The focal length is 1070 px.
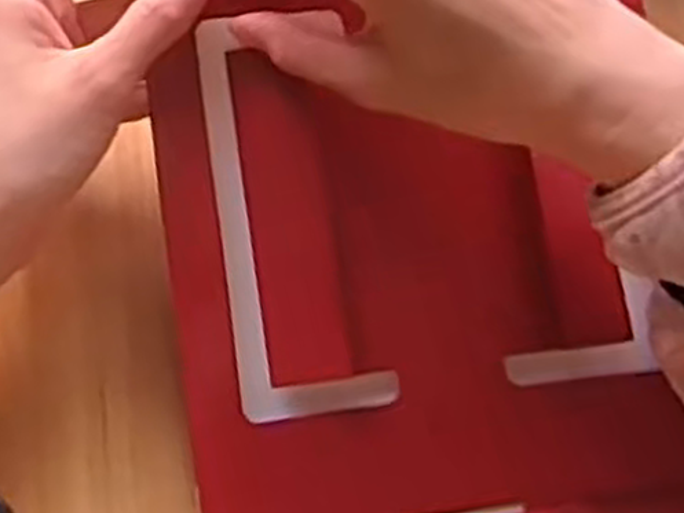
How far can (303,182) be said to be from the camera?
0.397 m

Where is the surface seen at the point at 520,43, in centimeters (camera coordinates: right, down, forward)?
(5.3, -6.6, 33.8)

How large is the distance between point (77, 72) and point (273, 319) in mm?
114

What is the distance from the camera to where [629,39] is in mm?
351

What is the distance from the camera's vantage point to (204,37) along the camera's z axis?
0.393m

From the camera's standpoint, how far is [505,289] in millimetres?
414

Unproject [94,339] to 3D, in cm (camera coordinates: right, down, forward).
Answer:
(-9.6, 3.2, 41.0)

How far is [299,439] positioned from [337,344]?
0.121ft

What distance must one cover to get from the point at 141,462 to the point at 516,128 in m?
0.179

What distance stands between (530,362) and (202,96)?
0.153 metres

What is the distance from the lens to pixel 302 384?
0.394m

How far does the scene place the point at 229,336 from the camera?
1.259 ft

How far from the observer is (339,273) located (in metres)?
0.402

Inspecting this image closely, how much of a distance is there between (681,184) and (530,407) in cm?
10.9

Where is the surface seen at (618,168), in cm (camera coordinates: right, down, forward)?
(8.2, -2.8, 35.0)

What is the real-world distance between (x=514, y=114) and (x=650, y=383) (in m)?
0.131

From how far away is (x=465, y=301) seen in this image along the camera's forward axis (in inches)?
16.18

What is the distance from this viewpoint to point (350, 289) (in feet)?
1.329
